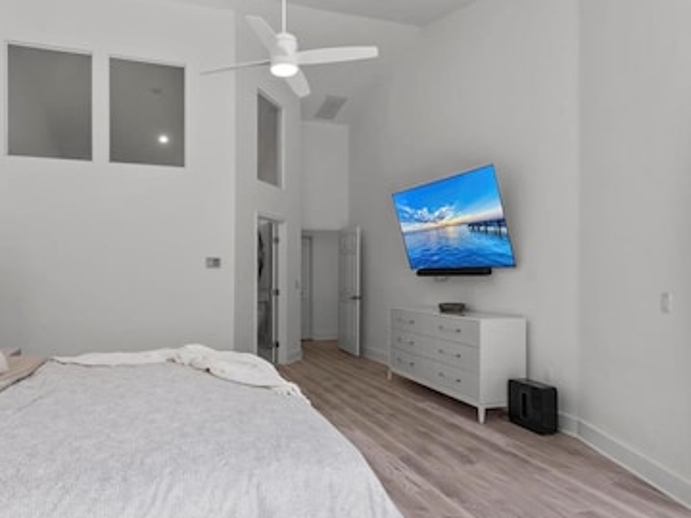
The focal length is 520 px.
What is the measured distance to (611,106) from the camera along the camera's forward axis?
3629 mm

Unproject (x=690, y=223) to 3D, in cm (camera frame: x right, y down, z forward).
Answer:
(183, -19, 301)

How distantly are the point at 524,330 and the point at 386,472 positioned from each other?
6.23 feet

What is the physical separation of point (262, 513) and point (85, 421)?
752mm

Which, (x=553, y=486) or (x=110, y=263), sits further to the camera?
(x=110, y=263)

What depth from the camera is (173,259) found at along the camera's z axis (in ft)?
16.2

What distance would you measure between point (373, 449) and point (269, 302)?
3136 millimetres

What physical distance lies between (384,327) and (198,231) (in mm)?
2763

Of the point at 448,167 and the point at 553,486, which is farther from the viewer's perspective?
the point at 448,167

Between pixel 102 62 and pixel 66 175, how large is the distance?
115 centimetres

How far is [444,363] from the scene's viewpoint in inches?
183

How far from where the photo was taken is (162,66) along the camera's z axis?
16.5 feet

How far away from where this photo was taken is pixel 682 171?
10.0 feet

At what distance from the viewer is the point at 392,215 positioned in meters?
6.52

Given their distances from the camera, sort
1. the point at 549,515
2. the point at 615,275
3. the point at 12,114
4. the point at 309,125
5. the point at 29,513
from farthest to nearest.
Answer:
the point at 309,125
the point at 12,114
the point at 615,275
the point at 549,515
the point at 29,513

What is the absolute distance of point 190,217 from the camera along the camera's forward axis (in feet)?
16.5

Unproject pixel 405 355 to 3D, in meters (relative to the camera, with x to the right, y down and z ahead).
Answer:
(0.58, 0.99, 5.33)

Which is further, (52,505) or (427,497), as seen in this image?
(427,497)

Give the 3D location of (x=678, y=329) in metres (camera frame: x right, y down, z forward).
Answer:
(1.82, 0.39, 3.07)

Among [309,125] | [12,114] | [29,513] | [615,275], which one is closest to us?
[29,513]

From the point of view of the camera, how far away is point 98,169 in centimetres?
469

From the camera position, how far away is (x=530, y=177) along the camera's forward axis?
4.36 metres

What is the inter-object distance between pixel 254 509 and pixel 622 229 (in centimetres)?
307
